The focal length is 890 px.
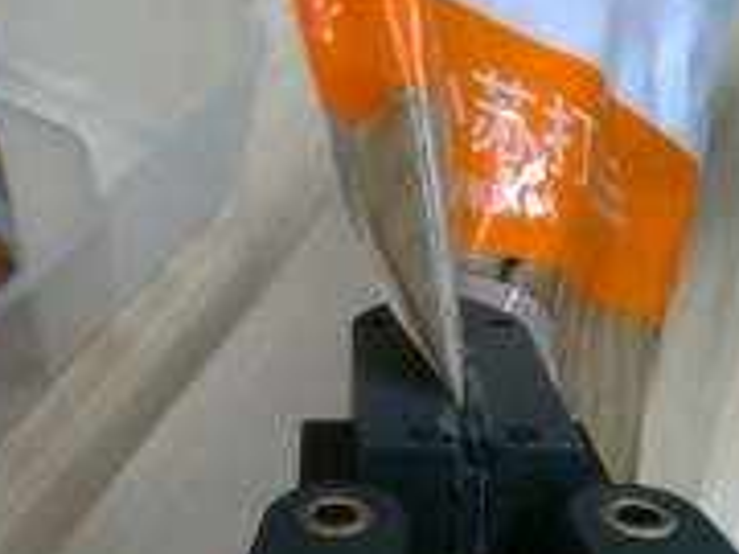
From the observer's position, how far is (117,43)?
300 mm

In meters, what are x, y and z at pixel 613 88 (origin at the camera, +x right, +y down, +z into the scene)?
(0.042, -0.032, 0.155)

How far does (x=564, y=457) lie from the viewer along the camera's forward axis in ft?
0.26

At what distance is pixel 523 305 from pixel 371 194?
0.04 meters

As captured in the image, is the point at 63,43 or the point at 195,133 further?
the point at 63,43

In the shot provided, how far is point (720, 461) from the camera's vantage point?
240mm

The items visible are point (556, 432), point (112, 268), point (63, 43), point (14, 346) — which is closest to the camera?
point (556, 432)

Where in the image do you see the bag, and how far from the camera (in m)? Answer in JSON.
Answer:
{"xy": [523, 88], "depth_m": 0.129}

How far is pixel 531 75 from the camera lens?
13.1 cm

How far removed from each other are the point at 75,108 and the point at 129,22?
0.04 meters

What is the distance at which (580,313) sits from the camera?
0.16 m

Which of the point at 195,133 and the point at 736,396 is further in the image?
the point at 736,396

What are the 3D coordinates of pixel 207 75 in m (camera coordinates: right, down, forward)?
(-0.052, -0.065, 0.289)

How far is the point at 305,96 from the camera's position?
335 mm

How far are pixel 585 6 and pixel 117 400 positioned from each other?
0.506 feet

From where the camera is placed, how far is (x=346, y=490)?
2.87 inches

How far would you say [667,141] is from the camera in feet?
0.56

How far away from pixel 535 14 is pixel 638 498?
0.08 m
